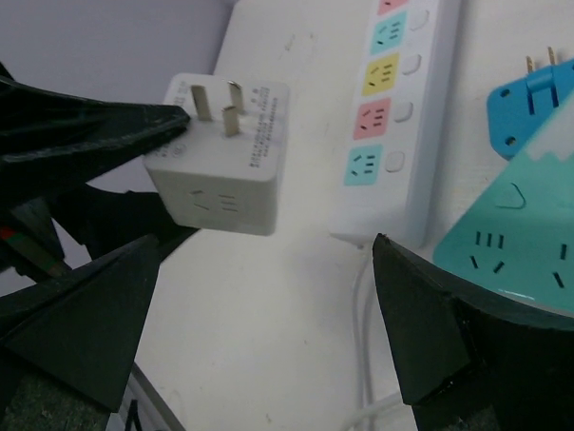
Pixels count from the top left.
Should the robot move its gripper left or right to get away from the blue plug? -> Left.
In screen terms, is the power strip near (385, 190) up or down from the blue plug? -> Down.
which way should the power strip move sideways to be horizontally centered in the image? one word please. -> Left.
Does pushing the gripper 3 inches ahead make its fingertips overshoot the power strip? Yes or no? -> No.
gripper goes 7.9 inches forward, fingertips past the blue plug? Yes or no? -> Yes.
